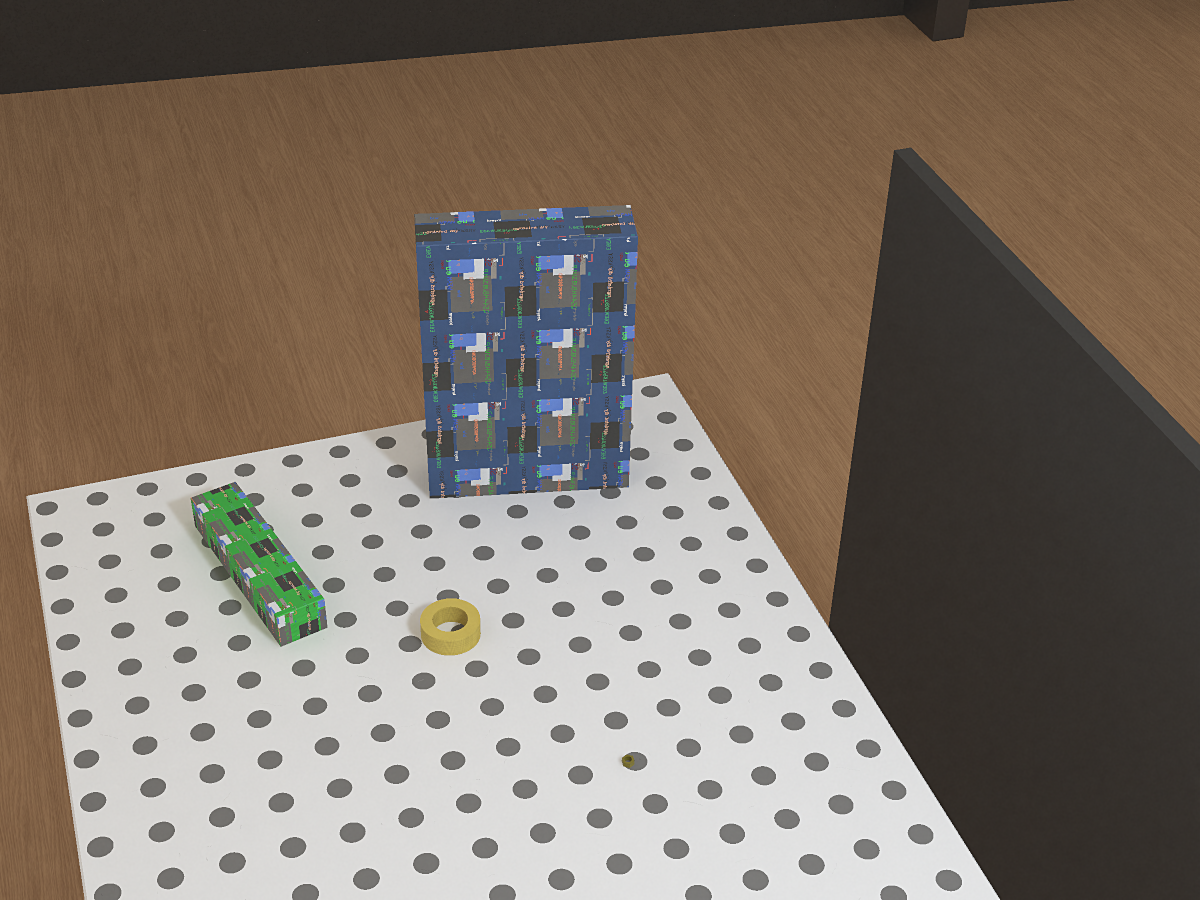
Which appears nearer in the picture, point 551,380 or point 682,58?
point 551,380

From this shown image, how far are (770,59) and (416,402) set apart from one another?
145.9cm

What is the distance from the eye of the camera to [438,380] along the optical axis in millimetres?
1655

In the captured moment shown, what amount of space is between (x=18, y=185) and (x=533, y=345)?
85.36 inches

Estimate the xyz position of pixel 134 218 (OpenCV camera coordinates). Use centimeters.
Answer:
(-88.9, -44.2, 338.8)

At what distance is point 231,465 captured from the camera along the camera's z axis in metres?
1.779

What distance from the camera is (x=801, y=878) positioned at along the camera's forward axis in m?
1.393

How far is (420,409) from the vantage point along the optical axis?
293.5 cm

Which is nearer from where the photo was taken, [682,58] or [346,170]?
[346,170]

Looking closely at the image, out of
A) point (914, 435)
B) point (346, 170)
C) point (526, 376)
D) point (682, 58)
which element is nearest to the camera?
point (526, 376)

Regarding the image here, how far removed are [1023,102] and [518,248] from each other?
8.275 ft

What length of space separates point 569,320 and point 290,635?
38.0 centimetres

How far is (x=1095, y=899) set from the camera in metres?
1.746

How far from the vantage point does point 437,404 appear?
167.3cm

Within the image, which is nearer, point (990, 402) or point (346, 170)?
point (990, 402)

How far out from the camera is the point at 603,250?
5.204 ft

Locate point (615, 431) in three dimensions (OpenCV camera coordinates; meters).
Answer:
(0.015, -0.018, 1.717)

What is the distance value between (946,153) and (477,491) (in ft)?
7.129

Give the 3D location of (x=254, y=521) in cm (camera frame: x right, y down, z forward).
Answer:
(-32.3, 6.7, 165.7)

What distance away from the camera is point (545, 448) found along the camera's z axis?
5.644ft

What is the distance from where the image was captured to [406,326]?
312.2 cm

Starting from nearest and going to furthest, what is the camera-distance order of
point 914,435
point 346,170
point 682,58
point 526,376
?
point 526,376
point 914,435
point 346,170
point 682,58

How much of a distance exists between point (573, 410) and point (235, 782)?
47.8cm
